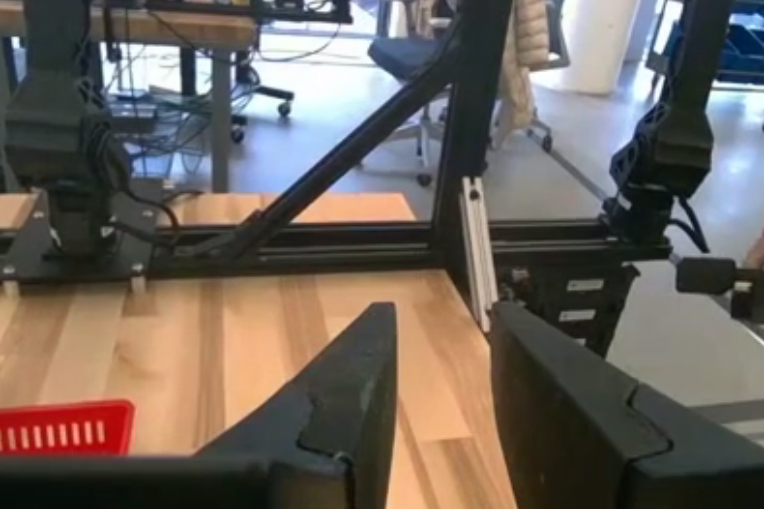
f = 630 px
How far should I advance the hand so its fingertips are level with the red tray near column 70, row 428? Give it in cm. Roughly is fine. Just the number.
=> 21
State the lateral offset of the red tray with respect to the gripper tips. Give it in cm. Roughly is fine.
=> left: 21
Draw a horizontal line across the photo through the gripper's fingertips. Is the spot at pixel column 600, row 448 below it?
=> yes
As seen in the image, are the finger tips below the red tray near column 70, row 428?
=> no
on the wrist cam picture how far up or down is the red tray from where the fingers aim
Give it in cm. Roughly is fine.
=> down: 19
